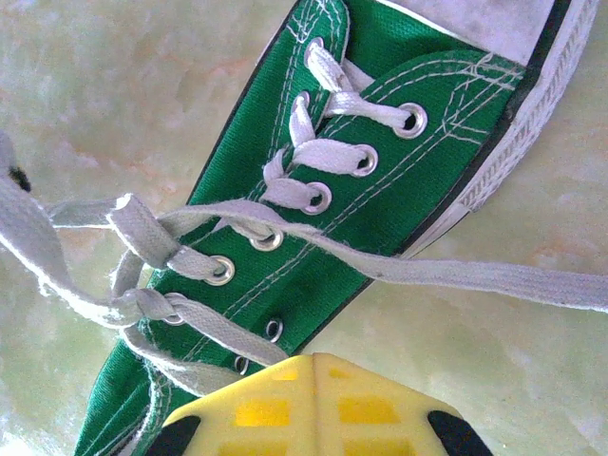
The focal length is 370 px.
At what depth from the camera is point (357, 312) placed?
141 millimetres

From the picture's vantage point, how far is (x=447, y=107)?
9.7 centimetres

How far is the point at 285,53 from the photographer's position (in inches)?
4.94

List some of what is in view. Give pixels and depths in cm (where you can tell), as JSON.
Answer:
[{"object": "sneaker", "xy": [380, 190], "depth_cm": 10.6}, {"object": "lace", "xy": [475, 275]}, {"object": "table", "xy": [95, 95], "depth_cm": 20.3}]

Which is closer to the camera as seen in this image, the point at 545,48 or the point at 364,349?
the point at 545,48

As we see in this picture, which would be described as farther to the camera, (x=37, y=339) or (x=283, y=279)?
(x=37, y=339)

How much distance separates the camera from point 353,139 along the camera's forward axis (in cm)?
10.2

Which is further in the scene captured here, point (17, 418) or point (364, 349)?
point (17, 418)

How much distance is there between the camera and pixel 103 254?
0.641 ft

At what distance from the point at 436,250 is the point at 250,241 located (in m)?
0.068

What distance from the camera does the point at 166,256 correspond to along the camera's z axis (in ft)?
0.340

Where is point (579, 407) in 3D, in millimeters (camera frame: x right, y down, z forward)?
(85, 55, 113)

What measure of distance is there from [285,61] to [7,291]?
0.740ft

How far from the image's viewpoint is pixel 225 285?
0.359ft

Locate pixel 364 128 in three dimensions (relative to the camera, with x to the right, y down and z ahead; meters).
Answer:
(0.016, -0.027, 0.101)

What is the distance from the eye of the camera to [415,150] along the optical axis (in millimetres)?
103

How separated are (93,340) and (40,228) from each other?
0.151m

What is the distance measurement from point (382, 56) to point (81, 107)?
18.3 cm
